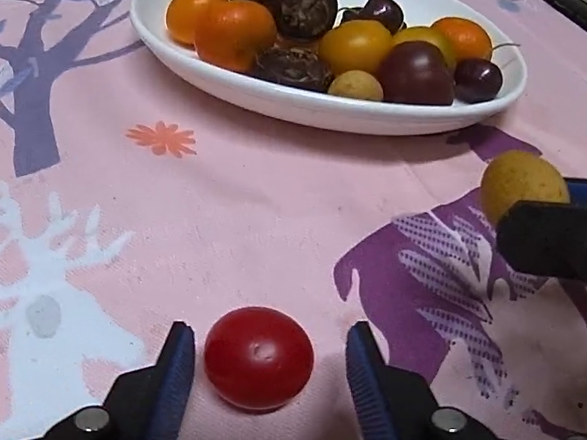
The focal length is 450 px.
Of two statements, 'the white oval plate at pixel column 195, row 64 is left of the centre' and 'the white oval plate at pixel column 195, row 64 is right of the centre', which is true, the second or the first?
the first
Suppose another picture is butted against this photo's right edge. Is the white oval plate at pixel column 195, row 64 nearer that shared border than the opposite edge?
no
